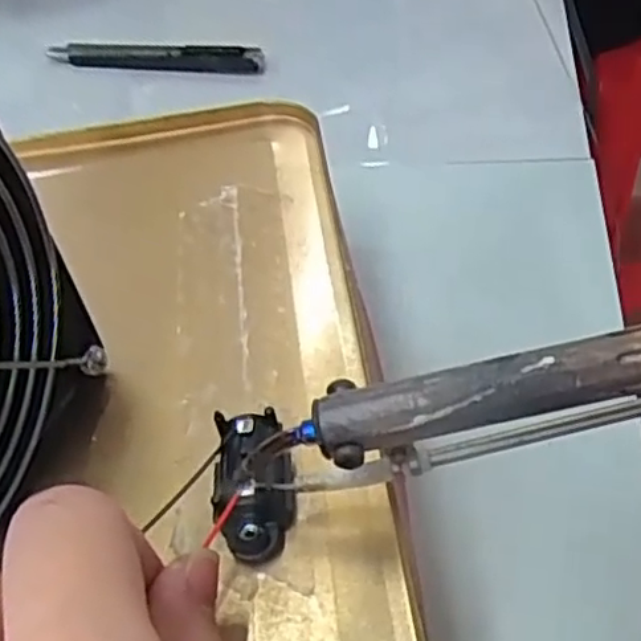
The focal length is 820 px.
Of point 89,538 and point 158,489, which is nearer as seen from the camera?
point 89,538

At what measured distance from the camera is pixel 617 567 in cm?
22.6

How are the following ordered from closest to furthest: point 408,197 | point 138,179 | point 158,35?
point 138,179 < point 408,197 < point 158,35

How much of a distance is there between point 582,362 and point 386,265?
19.1 cm

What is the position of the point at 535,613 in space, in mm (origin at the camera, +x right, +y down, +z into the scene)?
(62, 84, 223)

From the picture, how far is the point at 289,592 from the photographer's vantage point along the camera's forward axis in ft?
0.571

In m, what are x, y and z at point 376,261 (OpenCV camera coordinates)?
(0.024, -0.024, 0.345)

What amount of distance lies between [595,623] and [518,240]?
0.549 ft

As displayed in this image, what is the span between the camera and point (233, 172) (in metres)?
0.296

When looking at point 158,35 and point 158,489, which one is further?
point 158,35

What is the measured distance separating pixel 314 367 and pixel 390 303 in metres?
0.112

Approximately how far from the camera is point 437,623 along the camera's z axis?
225 mm

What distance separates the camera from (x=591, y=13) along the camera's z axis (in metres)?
1.027

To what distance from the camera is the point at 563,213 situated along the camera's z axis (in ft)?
1.125

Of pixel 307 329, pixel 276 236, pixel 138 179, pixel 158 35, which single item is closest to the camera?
pixel 307 329

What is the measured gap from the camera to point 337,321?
0.233 m

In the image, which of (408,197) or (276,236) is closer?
(276,236)

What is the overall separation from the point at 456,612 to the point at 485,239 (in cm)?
16.7

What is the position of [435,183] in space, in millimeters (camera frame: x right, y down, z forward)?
(53, -63, 383)

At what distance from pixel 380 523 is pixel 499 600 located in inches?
2.59

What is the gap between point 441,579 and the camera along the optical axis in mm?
231

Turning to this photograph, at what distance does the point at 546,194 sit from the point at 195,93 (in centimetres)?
22.3

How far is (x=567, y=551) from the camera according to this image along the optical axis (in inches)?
9.06
